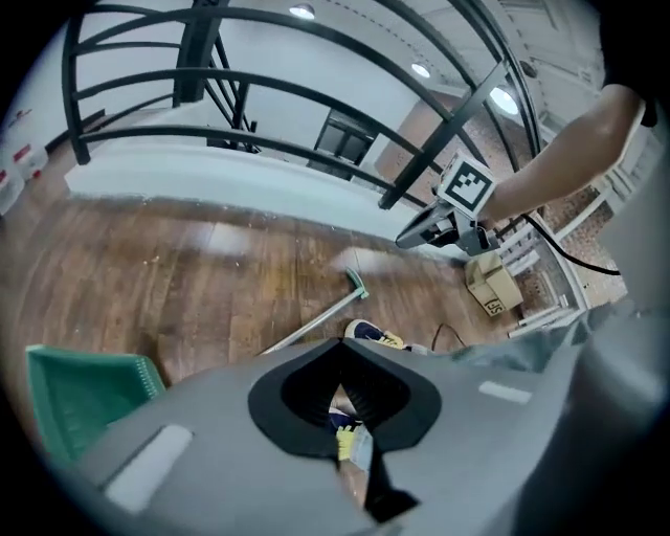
- How far is the surface at (249, 304) from where the picture was taken? Report lengths in cm. No need to be exact. Digits only.
= 34
- Guess how far the surface at (325, 292) is from the lens. Report lengths in cm. No need to be exact. Digits only.
= 45
- What is the depth value of the surface at (312, 159)? Report lengths in cm. No need to be exact. Digits only.
= 41
